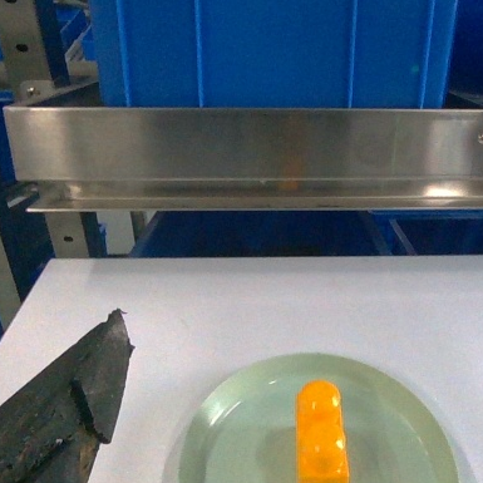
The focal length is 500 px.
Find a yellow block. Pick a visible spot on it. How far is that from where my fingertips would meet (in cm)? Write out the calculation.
Where the fingertips would meet: pixel (332, 341), depth ≈ 10.0 cm
Yellow block: pixel (323, 448), depth ≈ 29.9 cm
Forward = object depth - fingertip depth = 29.9 - 10.0 = 19.9 cm
Right of the fingertips ≈ 1.2 cm
Down from the fingertips ≈ 11.0 cm
Distance = √(forward² + right² + down²) = √(19.9² + 1.2² + 11.0²) = 22.8 cm
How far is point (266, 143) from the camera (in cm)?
46.5
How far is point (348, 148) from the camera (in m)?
0.471
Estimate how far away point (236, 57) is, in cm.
44.1
